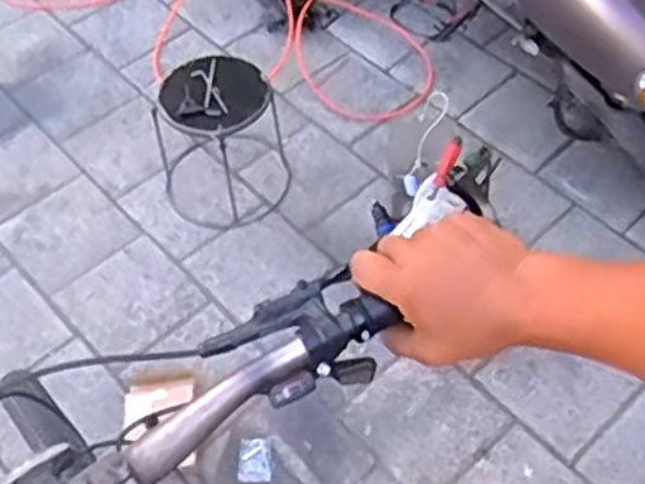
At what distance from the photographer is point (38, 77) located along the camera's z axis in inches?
86.94

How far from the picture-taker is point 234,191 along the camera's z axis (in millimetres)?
1950

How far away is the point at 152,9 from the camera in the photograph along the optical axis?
229.7 centimetres

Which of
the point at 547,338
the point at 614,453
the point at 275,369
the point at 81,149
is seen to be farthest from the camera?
the point at 81,149

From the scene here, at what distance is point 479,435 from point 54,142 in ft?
3.952

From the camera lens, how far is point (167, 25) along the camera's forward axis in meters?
2.261

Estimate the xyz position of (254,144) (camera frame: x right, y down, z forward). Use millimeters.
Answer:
(-161, -231, 2036)

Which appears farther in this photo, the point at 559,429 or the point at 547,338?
the point at 559,429

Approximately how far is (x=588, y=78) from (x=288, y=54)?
77.2cm

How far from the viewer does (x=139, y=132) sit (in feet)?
6.808

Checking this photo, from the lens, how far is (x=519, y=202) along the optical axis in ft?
6.095

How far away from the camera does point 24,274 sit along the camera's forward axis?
1.865 meters

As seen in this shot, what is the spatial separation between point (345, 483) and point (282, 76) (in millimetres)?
1028

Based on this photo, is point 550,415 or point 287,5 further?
point 287,5

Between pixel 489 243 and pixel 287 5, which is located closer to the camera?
pixel 489 243

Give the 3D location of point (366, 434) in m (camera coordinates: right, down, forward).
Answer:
(0.083, 0.357, 1.608)

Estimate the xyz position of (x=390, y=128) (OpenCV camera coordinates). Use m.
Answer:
(0.152, -0.253, 1.890)

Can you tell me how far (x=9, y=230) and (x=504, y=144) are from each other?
1131mm

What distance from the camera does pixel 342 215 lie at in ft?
6.174

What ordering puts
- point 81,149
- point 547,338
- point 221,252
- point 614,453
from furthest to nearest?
1. point 81,149
2. point 221,252
3. point 614,453
4. point 547,338

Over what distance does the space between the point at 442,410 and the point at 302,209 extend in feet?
1.897

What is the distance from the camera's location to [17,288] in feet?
6.032

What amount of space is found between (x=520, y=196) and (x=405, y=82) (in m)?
0.465
